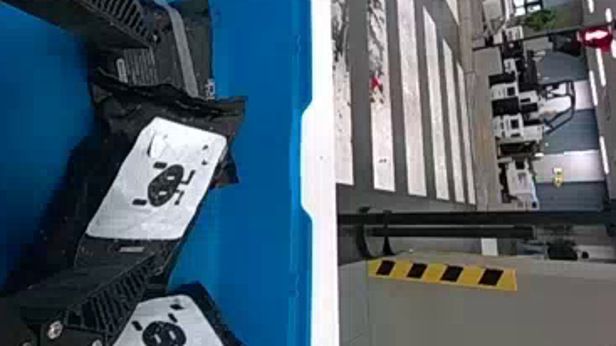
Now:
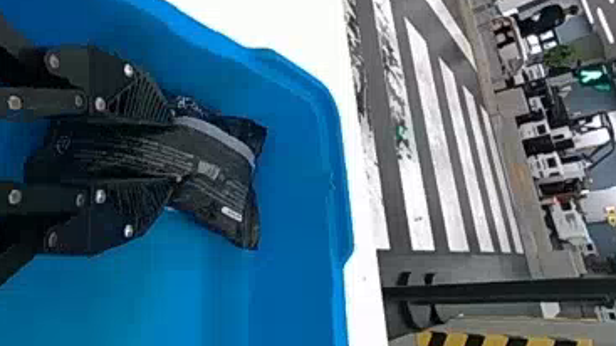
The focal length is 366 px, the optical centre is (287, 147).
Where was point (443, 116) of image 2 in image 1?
[420, 67]
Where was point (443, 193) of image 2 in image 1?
[410, 140]
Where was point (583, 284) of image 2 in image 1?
[516, 216]
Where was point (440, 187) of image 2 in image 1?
[407, 134]
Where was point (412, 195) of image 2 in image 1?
[379, 138]
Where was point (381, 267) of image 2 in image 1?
[343, 200]
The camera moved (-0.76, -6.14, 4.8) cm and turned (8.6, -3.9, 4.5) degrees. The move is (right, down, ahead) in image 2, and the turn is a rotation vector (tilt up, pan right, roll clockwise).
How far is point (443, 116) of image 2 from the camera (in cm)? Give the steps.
Same point in image 1: (420, 67)
Lens distortion: small
Corrected for the turn = (420, 67) rotated by (-8.6, 3.9, -4.5) degrees = (441, 111)
Disparity in y = 111 − 116 = -5 px, too small to triangulate
Depth by eye ≈ 336.9 cm
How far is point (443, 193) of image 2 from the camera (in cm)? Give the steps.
Same point in image 1: (410, 140)
Lens distortion: small
Corrected for the turn = (410, 140) rotated by (-8.6, 3.9, -4.5) degrees = (441, 185)
Disparity in y = 185 − 193 = -8 px, too small to triangulate
Depth by eye ≈ 282.2 cm
